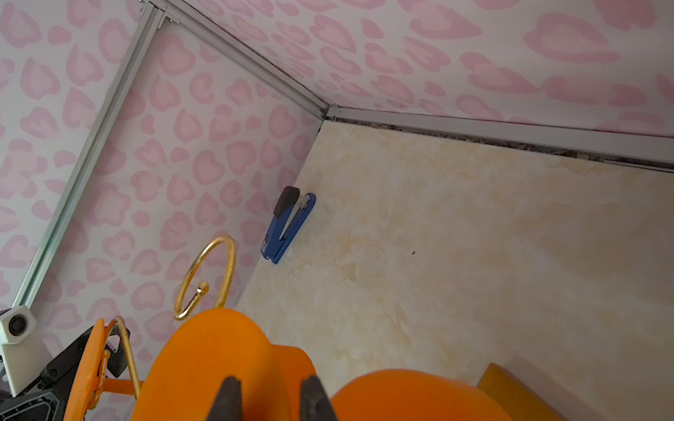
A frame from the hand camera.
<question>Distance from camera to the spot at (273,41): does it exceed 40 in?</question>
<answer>no</answer>
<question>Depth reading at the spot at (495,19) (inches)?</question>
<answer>13.0</answer>
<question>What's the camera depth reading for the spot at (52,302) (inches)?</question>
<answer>25.8</answer>
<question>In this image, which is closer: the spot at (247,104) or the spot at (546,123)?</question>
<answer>spot at (546,123)</answer>
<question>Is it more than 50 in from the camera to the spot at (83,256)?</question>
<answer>no</answer>
